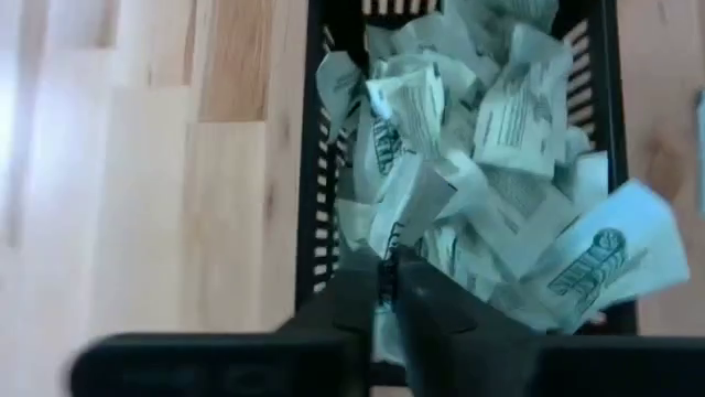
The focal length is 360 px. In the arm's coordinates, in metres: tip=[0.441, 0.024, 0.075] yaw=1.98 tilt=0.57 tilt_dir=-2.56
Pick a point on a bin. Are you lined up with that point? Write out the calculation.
Bin: pixel (338, 17)
Where the gripper would land: (391, 270)
Gap right in the picture ≈ -0.018 m
Gap up in the picture ≈ 0.097 m
Picture right, in the arm's axes = (cos(yaw), sin(yaw)) = (cos(1.98), sin(1.98)) = (-0.398, 0.917)
Picture up, in the arm's axes = (-sin(yaw), cos(yaw)) = (-0.917, -0.398)
Move = gap right × picture right + gap up × picture up = -0.018 × (-0.398, 0.917) + 0.097 × (-0.917, -0.398) = (-0.082, -0.055) m
Target = tip + move = (0.441, 0.024) + (-0.082, -0.055) = (0.359, -0.031) m
Distance to move = √((-0.082)² + (-0.055)²) = 0.099 m
Lined up (within 0.02 m)? 0.099 ≥ 0.02, so no
